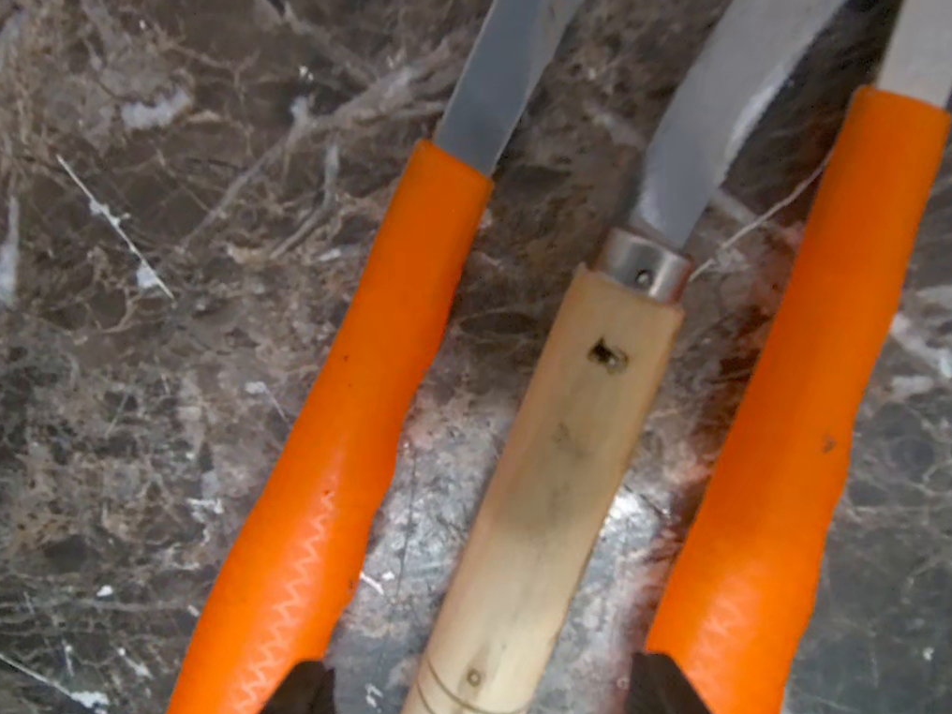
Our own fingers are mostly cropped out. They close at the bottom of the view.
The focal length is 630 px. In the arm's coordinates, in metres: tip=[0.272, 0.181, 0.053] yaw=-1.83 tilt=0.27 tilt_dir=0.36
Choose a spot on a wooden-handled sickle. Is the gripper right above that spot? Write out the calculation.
Wooden-handled sickle: pixel (557, 473)
Where the gripper would land: (505, 602)
Error right in the image: about 0.008 m
Error up in the image: about 0.024 m
Image right, in the arm's axes = (cos(yaw), sin(yaw)) = (cos(-1.83), sin(-1.83)) = (-0.256, -0.967)
Image up, in the arm's axes = (-sin(yaw), cos(yaw)) = (0.967, -0.256)
Move = error right * image right + error up * image up = 0.008 * (-0.256, -0.967) + 0.024 * (0.967, -0.256) = (0.021, -0.014) m
New position = tip + move = (0.272, 0.181) + (0.021, -0.014) = (0.293, 0.167) m
Distance to move = sqrt(0.021^2 + (-0.014)^2) = 0.025 m
Lined up (within 0.02 m)? 0.025 >= 0.02, so no
